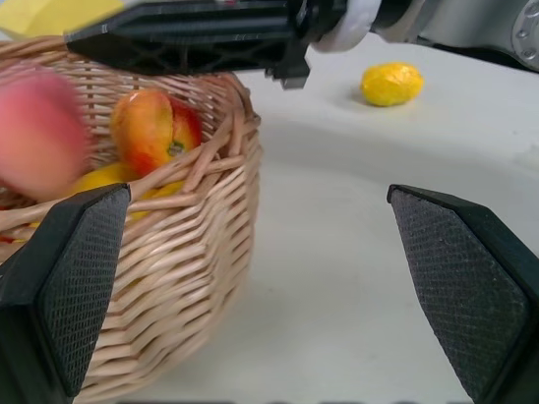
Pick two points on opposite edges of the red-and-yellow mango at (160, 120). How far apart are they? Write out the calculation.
Actual size ≈ 4.9 cm
Edge pixels: (115, 146), (187, 106)
Size in pixels = √((187 − 115)² + (146 − 106)²) = 82 px
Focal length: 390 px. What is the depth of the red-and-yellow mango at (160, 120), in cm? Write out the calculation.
Distance from the camera = focal length × actual size / size in pixels = 390 × 4.9 / 82 = 23.3 cm
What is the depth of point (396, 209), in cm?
10.0
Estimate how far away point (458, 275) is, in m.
0.07
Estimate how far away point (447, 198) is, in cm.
8.3
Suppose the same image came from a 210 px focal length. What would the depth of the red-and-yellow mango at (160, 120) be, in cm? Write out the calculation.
Distance from the camera = focal length × actual size / size in pixels = 210 × 4.9 / 82 = 12.5 cm
